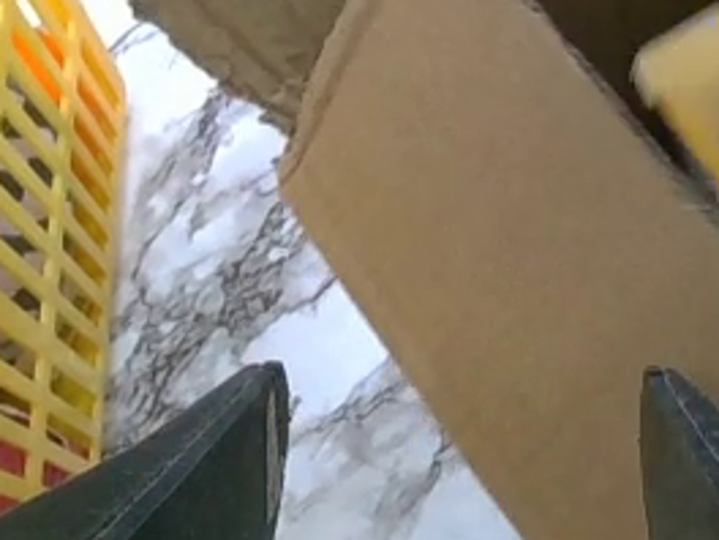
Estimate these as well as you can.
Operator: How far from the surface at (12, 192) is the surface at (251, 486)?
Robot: 9.3 inches.
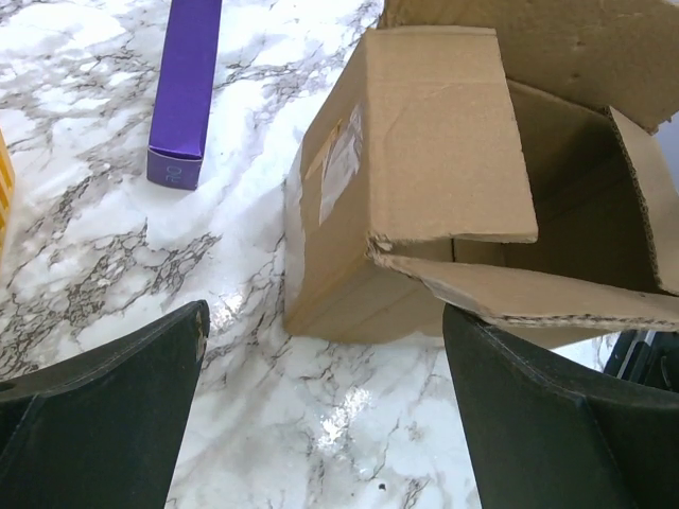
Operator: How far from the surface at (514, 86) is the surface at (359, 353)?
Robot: 9.3 inches.
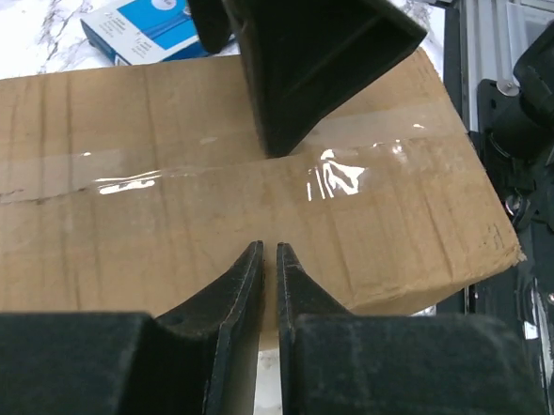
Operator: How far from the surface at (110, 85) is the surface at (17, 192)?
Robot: 2.6 inches.
